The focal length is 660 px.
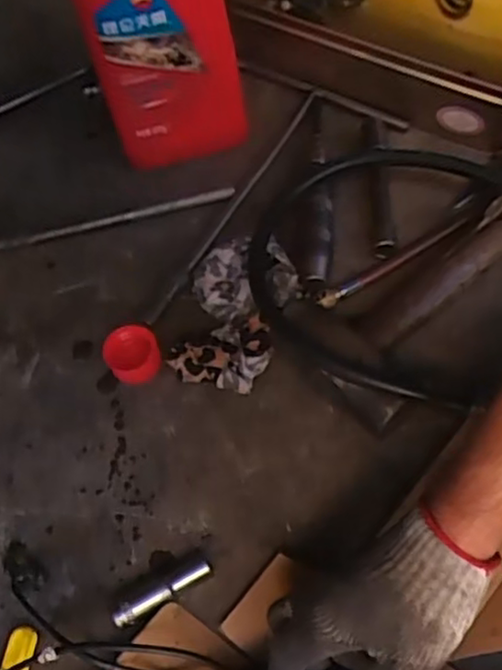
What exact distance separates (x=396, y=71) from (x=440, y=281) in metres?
0.233

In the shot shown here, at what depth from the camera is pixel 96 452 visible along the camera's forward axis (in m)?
0.535

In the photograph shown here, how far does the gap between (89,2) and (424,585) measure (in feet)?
1.615

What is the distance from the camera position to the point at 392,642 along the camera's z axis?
0.327m

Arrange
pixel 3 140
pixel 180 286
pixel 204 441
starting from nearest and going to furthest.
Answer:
pixel 204 441
pixel 180 286
pixel 3 140

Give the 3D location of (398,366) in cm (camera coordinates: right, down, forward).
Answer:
(11.7, 2.6, 52.0)

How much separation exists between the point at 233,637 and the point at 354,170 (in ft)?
1.387

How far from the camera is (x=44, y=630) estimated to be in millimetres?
432

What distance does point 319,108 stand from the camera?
0.717 meters

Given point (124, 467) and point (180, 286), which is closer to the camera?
point (124, 467)

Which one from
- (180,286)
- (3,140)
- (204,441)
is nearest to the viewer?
(204,441)

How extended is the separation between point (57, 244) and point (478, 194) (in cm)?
39.6

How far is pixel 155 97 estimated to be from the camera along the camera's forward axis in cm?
63.5

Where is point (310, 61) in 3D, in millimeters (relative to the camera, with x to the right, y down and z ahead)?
(62, -268, 726)

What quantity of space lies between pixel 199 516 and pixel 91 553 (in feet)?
0.283

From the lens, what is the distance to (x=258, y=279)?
1.945ft

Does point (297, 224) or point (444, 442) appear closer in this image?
point (444, 442)

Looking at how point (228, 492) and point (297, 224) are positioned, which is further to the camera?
point (297, 224)

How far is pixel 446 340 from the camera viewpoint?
54.8 centimetres

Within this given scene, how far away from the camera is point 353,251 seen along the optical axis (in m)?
0.622

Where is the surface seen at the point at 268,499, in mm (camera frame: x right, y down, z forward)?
(14, 128, 500)

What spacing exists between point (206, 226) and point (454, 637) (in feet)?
1.460

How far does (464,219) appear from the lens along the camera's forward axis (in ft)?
2.041
